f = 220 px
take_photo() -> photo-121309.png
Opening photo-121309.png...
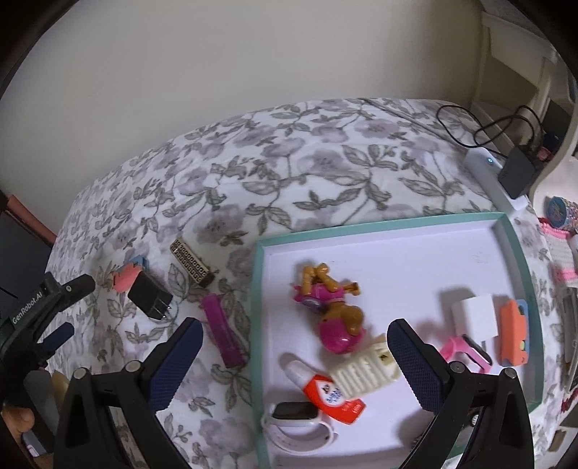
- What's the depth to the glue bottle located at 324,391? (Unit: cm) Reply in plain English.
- In this image, the depth of the glue bottle located at 324,391 is roughly 15.2 cm.
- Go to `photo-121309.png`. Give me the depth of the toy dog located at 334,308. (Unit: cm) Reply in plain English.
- The distance between the lens and the toy dog located at 334,308 is 17.4 cm.
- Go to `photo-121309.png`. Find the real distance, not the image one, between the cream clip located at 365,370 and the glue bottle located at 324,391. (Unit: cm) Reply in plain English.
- As the crow flies, the cream clip located at 365,370 to the glue bottle located at 324,391 is 3.9 cm.
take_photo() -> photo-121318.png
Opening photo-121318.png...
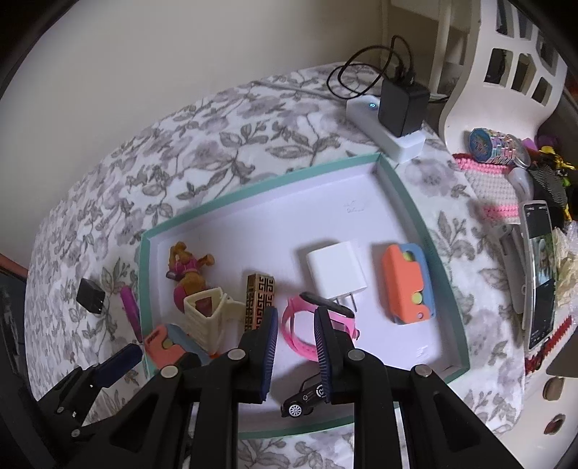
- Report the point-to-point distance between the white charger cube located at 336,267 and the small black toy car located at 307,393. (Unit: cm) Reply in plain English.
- Measured in 3D, the distance from the white charger cube located at 336,267 to the small black toy car located at 307,393 is 10.5 cm.
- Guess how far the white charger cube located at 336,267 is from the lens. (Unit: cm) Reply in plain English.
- Measured from the camera, the white charger cube located at 336,267 is 17.9 cm away.
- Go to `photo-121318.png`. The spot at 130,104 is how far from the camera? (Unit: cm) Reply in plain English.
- In camera coordinates, the spot at 130,104 has a depth of 31.9 cm.
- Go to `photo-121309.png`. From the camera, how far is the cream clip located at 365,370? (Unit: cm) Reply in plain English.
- The camera is separated from the cream clip located at 365,370 by 13.9 cm.
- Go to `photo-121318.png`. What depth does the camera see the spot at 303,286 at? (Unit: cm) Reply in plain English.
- Judging by eye, the spot at 303,286 is 20.5 cm from the camera.
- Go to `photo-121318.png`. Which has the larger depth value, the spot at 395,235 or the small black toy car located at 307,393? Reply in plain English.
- In terms of distance to the camera, between the spot at 395,235 and the small black toy car located at 307,393 the larger belongs to the spot at 395,235.
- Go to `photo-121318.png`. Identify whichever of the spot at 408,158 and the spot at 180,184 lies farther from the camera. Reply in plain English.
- Seen from the camera, of the spot at 408,158 and the spot at 180,184 the further one is the spot at 180,184.
